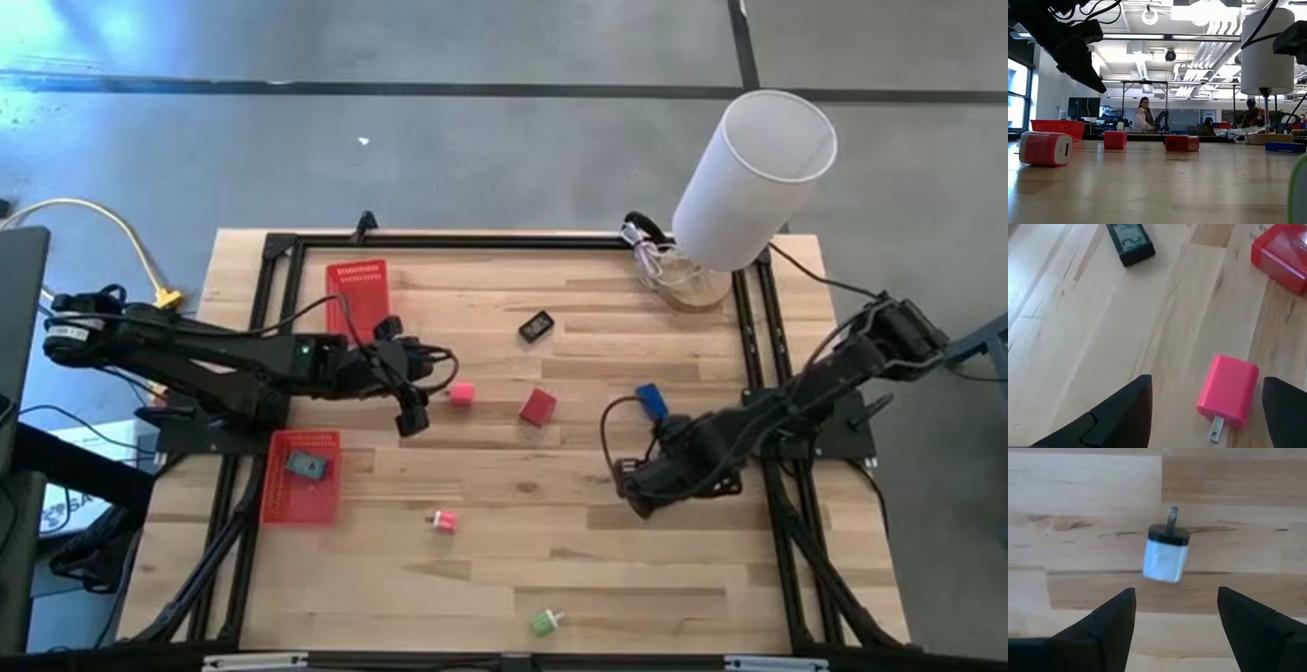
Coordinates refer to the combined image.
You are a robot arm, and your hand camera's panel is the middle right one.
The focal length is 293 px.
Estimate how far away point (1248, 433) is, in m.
0.207
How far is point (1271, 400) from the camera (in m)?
0.097
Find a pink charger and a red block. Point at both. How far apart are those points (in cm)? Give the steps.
Pink charger: at (1227, 393), depth ~ 18.8 cm
Red block: at (1295, 253), depth ~ 23.6 cm
Offset across the image ~ 12.3 cm
Depth offset = 23.6 - 18.8 = 4.8 cm
Total distance = sqrt(offset across the image**2 + depth offset**2) = sqrt(12.3**2 + 4.8**2) = 13.2 cm
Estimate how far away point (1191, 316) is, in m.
0.256
